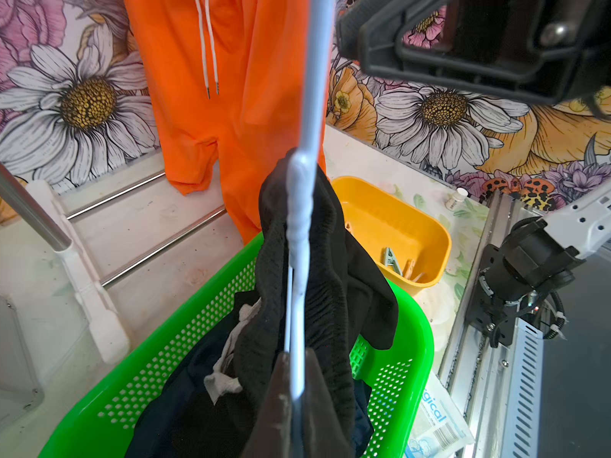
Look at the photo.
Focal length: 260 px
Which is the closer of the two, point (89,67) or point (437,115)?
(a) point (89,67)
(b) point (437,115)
a
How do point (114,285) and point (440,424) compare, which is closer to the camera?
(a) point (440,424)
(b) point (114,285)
a
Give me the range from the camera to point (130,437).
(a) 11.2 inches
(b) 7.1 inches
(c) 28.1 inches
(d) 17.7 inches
a
